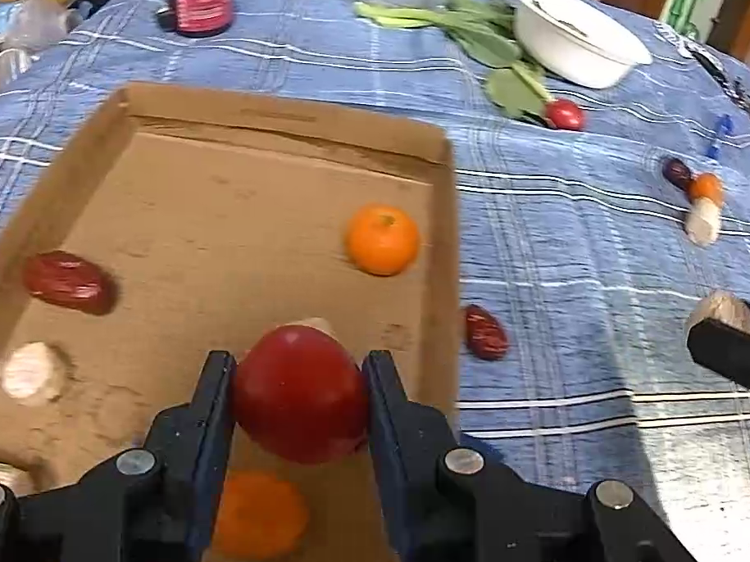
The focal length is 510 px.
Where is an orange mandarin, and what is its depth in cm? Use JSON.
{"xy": [383, 241], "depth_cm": 23.5}
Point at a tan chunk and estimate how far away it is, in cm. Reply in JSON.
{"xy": [723, 314], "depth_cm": 14.2}
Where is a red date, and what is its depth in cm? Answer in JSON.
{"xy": [67, 282], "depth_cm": 21.1}
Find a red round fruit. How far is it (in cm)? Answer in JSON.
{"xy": [301, 392], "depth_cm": 9.9}
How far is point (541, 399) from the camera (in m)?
0.210
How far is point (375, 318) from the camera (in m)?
0.235
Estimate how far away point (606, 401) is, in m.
0.206
